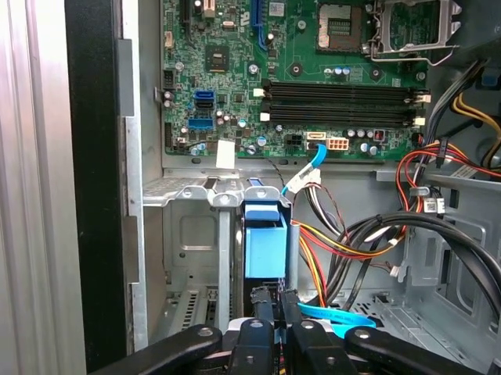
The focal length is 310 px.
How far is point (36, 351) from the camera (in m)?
0.325
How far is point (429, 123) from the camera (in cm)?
29.6
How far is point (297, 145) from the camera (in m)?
0.291
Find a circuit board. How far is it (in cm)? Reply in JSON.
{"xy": [221, 55], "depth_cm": 27.9}
